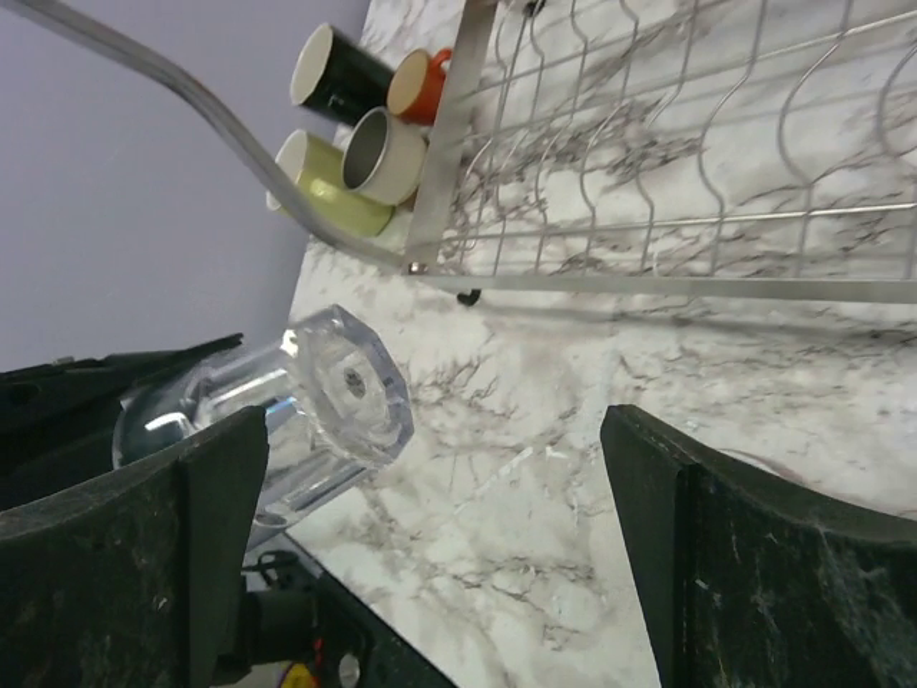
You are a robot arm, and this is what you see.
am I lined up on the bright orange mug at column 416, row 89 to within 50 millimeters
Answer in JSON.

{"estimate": false}

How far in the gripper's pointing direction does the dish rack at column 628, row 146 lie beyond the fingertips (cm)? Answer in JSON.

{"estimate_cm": 26.3}

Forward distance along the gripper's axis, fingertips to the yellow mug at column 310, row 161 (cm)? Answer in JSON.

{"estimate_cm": 38.3}

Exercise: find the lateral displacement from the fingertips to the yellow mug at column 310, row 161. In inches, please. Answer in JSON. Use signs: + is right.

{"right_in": -5.0}

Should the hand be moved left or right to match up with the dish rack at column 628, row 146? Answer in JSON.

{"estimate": "right"}

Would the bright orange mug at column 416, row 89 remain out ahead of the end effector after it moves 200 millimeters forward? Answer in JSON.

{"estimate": true}

